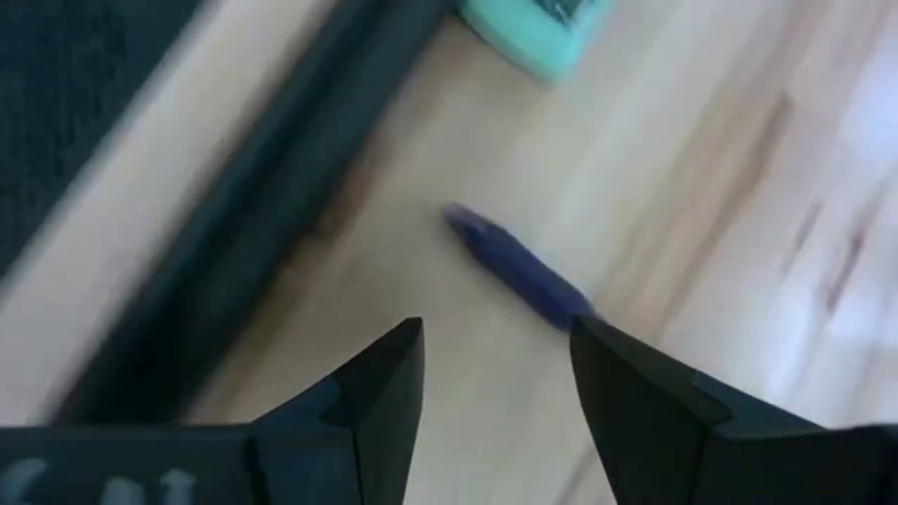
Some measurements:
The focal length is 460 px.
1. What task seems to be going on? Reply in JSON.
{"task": "picking up", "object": "slim dark blue pen-like object", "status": "not yet grasped"}
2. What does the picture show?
A dark gripper's two jaws are above a light wooden surface holding a slim dark blue, pen-like object, with part of a teal object and a black-edged item nearby.
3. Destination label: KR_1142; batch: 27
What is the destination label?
The destination label is KR_1142.
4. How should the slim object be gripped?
Close the jaws gently across its narrow width, near the middle.
